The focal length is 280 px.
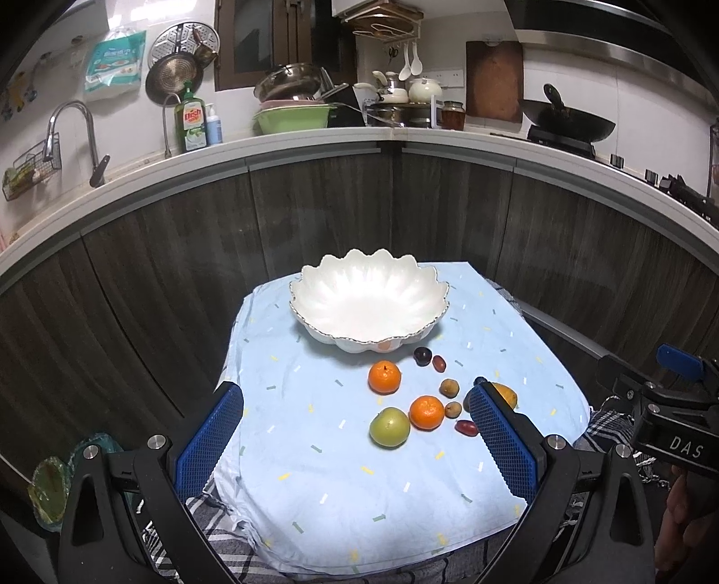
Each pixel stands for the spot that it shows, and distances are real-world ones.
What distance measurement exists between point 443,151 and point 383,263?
346mm

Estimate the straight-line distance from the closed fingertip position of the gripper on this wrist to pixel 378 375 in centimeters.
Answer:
24.3

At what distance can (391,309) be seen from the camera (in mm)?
524

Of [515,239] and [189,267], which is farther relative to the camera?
[515,239]

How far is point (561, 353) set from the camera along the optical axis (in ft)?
1.804

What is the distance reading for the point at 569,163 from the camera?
36.1 centimetres

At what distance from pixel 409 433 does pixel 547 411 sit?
0.215 m

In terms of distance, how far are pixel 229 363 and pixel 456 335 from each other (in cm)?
38.9

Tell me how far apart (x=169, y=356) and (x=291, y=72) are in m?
0.965

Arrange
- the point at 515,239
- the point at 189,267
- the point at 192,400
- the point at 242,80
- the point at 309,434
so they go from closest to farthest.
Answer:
the point at 309,434 < the point at 189,267 < the point at 515,239 < the point at 192,400 < the point at 242,80

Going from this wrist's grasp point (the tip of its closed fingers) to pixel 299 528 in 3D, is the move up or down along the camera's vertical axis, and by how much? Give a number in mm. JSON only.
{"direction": "down", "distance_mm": 202}

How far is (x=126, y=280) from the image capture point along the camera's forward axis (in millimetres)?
425

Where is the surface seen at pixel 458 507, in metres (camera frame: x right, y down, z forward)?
(0.112, 0.222, 0.228)

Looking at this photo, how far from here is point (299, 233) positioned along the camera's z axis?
67.0cm

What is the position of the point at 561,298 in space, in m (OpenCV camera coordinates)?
(0.473, -0.015, 0.511)

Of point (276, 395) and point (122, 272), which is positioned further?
point (122, 272)

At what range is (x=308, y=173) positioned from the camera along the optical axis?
604 millimetres

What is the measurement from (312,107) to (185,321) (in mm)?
765

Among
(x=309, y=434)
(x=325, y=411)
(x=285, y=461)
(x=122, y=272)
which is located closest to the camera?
(x=285, y=461)

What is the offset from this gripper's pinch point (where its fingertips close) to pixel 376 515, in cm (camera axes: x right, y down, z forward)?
(2.2, 18.8, 10.0)

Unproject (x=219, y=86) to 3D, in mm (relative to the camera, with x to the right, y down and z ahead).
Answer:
(-532, -849, 715)

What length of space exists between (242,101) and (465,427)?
1.214 m

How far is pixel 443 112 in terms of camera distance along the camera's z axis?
891 mm

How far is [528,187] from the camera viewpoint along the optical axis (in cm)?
47.5

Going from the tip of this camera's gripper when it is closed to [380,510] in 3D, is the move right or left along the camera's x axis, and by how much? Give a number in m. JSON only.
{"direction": "right", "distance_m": 0.026}

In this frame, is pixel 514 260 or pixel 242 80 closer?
pixel 514 260

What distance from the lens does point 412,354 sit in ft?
1.416
